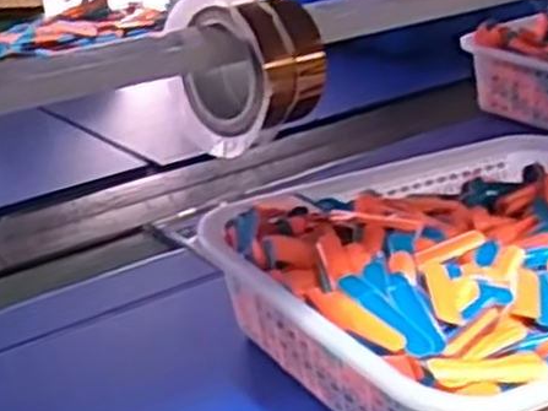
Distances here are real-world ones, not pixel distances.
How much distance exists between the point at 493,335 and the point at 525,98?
524mm

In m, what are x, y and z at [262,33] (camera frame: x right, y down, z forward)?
(-0.010, -0.121, 0.666)

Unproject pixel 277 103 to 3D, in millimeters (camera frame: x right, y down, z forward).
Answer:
(1, -72, 672)

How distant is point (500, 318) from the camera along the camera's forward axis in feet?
1.802

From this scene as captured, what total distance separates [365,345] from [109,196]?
41.1cm

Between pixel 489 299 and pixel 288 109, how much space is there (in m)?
0.207

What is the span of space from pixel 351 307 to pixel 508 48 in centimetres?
54.6

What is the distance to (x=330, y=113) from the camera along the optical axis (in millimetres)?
1067

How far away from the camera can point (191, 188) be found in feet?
2.875

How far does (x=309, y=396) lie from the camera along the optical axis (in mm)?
586

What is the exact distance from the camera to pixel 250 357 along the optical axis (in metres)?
0.626

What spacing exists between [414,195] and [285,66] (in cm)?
15.1

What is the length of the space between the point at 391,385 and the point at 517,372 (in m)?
0.064

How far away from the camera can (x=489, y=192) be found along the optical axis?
771 mm

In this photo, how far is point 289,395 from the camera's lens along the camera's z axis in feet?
1.929

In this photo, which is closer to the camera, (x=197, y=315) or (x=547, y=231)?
(x=197, y=315)

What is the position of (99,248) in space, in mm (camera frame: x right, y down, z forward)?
(-145, 36, 762)

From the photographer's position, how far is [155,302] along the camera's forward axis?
0.680 metres

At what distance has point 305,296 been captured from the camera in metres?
0.551
